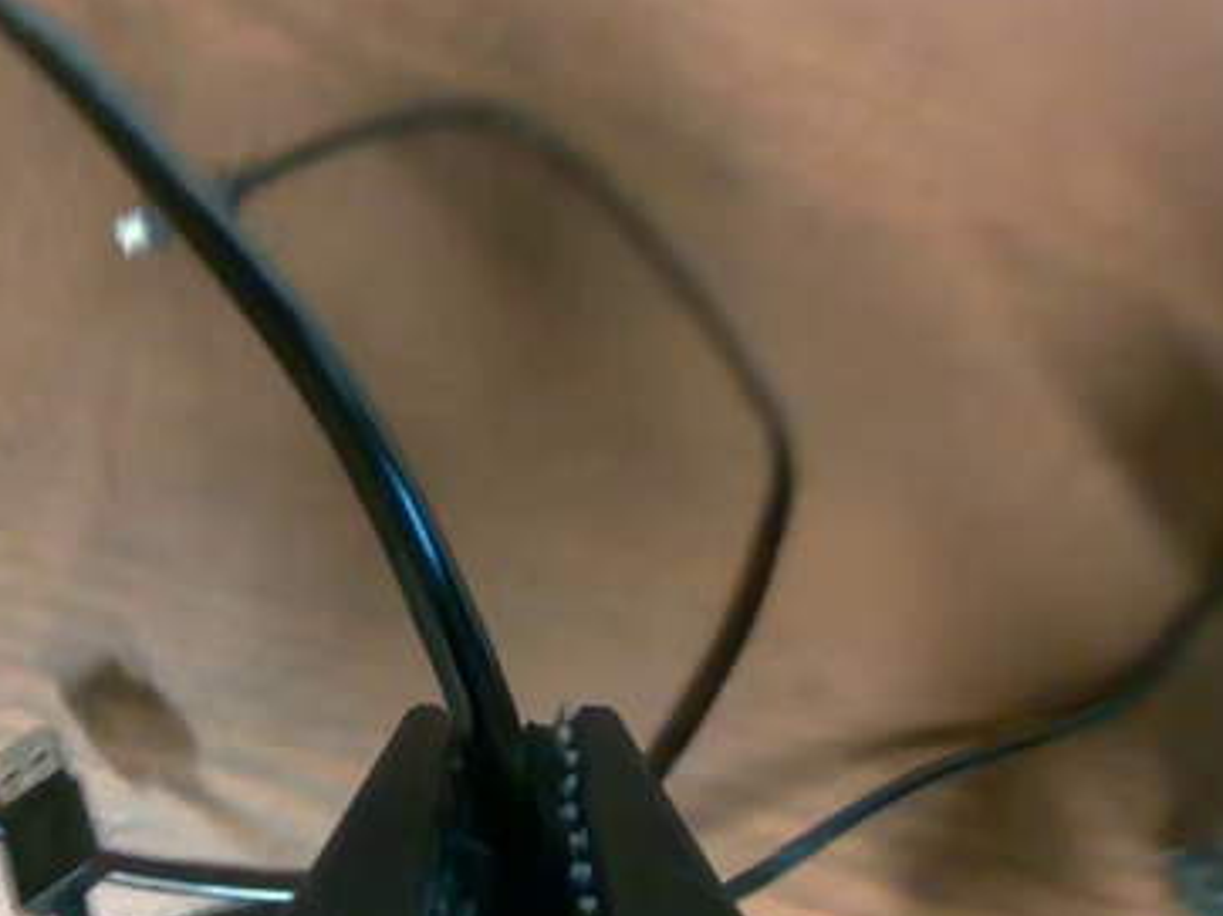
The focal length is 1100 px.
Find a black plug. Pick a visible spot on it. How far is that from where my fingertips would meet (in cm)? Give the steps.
Where the fingertips would meet: pixel (506, 772), depth ≈ 9.5 cm
Black plug: pixel (48, 833), depth ≈ 22.5 cm
Ahead = object depth − fingertip depth = 22.5 − 9.5 = 13.0 cm
Right of the fingertips ≈ -9.6 cm
Down from the fingertips ≈ 5.9 cm
Distance = √(ahead² + right² + down²) = √(13.0² + (-9.6)² + 5.9²) = 17.2 cm
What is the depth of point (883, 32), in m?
0.311
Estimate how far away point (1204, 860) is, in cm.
26.6
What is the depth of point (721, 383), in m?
0.275
